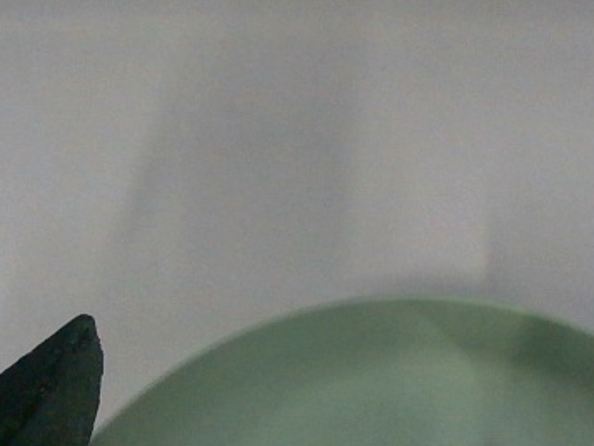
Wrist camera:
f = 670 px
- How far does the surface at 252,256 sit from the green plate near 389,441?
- 68 millimetres
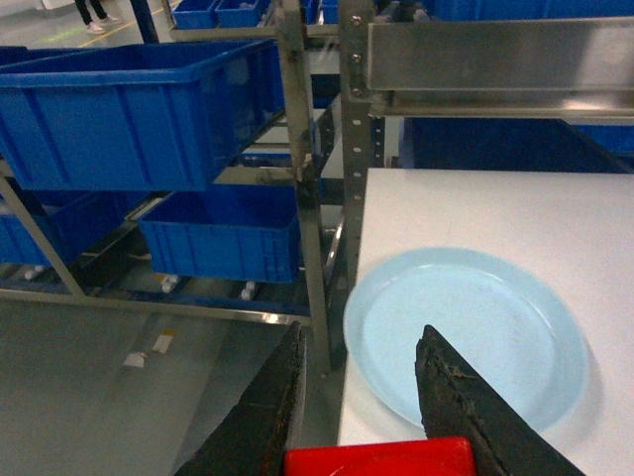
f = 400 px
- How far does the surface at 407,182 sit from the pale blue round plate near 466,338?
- 253 millimetres
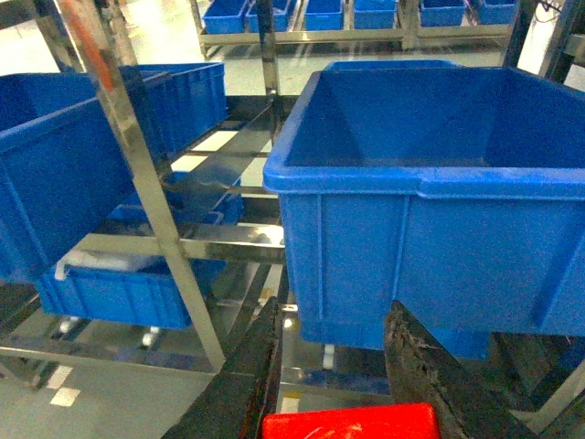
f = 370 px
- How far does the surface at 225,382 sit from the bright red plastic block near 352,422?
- 24 millimetres
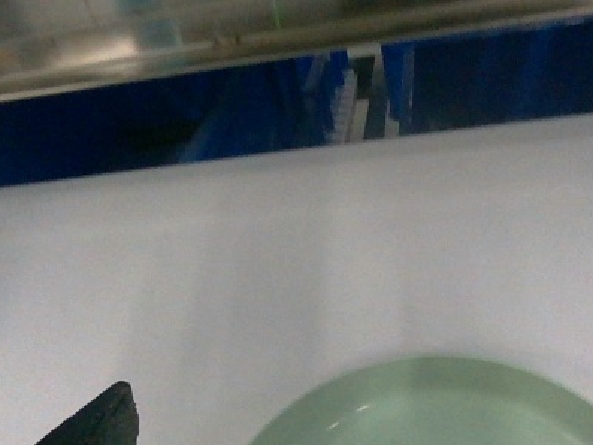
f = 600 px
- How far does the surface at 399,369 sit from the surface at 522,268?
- 96 millimetres
